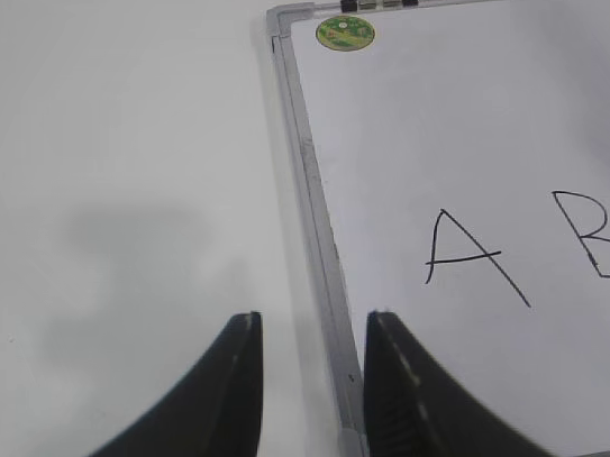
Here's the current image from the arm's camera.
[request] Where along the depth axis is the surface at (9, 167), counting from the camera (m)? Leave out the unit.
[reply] 0.402
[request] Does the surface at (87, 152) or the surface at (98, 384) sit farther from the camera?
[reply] surface at (87, 152)
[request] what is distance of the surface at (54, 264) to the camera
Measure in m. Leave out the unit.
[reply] 0.357
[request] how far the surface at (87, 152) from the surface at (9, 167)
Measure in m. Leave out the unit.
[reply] 0.054
